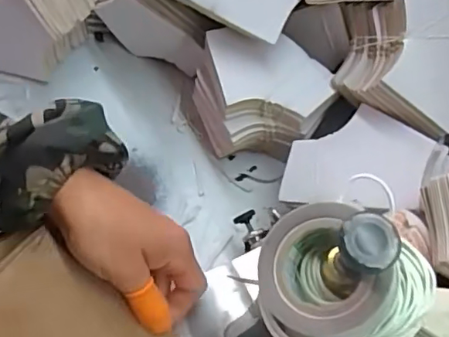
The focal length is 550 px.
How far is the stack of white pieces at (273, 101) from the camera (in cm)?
59.7
